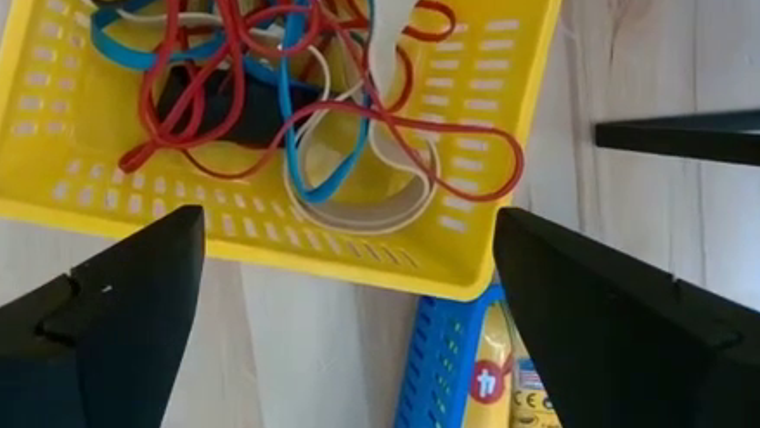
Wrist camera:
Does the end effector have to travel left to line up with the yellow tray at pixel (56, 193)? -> Yes.
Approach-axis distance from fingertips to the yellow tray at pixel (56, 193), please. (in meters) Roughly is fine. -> 0.04 meters.
